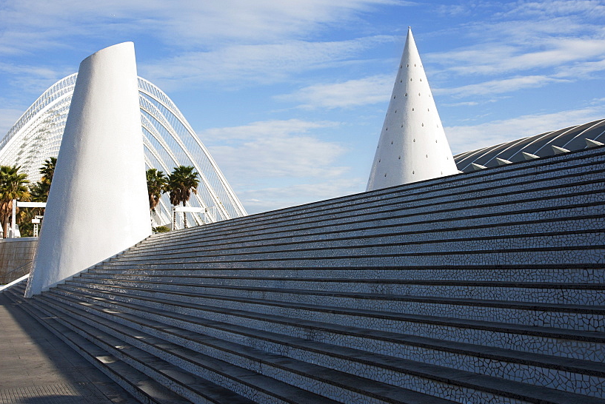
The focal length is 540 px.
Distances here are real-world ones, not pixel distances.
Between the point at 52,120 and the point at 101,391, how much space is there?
4187 cm

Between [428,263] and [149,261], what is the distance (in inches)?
389

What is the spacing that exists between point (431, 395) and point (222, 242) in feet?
29.5

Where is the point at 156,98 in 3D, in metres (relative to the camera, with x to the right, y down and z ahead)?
(-11.24, -7.95, 40.76)

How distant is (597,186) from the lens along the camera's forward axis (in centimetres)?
610

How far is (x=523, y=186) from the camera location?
721 centimetres

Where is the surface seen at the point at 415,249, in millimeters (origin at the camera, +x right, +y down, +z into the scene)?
(1328, 566, 6410)

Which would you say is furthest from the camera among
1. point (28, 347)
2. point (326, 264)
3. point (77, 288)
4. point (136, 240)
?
point (136, 240)

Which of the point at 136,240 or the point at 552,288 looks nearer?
the point at 552,288

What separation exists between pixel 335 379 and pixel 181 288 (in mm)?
5959

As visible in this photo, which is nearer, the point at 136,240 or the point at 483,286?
the point at 483,286

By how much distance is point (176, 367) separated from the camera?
589 centimetres

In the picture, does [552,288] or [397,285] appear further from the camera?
[397,285]

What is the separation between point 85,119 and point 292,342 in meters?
17.0

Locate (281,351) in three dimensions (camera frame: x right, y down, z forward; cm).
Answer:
(-20, 139, 498)

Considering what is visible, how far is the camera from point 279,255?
8.52 meters

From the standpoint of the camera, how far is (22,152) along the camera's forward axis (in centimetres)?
4913

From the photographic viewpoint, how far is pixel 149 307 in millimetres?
9069

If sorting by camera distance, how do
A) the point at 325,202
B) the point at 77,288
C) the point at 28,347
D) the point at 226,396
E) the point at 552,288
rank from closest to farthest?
the point at 552,288 → the point at 226,396 → the point at 28,347 → the point at 325,202 → the point at 77,288

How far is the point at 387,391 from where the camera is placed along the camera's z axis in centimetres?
355

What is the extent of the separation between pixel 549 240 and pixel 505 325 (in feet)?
5.15

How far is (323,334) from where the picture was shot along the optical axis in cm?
482

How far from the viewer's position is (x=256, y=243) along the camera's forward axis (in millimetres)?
10353
